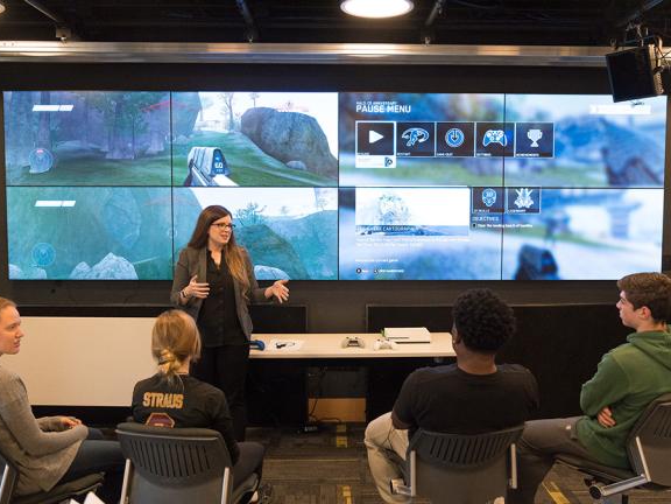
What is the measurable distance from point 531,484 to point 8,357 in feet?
11.2

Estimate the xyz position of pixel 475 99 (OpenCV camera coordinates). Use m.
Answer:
(1.01, -1.10, 4.50)

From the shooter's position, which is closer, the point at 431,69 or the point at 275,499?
the point at 275,499

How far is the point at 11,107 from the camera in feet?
14.3

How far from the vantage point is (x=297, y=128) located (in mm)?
4424

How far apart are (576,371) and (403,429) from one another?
2.57 metres

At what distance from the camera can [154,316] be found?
433cm

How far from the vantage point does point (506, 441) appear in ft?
7.22

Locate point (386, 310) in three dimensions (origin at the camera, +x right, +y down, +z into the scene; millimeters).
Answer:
(366, 427, 4504)

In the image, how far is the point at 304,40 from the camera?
15.8ft

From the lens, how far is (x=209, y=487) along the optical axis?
216 cm

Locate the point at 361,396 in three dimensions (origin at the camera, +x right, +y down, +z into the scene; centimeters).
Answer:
(20, 108, 466)

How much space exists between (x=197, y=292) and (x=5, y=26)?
2976mm

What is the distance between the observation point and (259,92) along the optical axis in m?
4.41

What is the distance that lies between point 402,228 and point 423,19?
161cm

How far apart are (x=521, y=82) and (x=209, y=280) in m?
2.71

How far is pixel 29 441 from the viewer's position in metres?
2.27

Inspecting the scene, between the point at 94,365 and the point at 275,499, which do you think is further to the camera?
the point at 94,365

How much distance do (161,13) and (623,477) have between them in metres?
4.25

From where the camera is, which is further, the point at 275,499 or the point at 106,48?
the point at 106,48

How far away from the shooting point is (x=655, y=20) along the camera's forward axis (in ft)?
15.5
